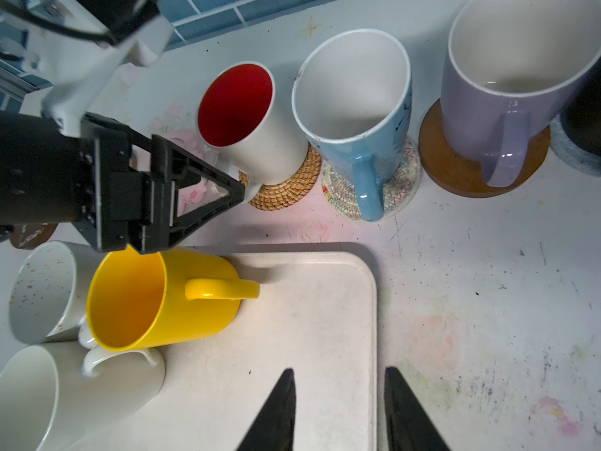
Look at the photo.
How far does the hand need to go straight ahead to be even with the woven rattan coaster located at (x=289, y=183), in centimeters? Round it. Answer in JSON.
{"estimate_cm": 22}

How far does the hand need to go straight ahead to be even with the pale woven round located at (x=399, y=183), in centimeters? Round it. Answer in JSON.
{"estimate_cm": 19}

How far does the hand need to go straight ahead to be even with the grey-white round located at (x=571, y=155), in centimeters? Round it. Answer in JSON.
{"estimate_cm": 16}

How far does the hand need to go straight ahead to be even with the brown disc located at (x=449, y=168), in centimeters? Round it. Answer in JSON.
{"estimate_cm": 18}

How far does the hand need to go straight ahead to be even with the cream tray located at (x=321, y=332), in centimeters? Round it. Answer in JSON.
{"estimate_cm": 12}

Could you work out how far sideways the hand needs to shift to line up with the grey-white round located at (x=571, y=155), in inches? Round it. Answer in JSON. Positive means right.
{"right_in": 8}

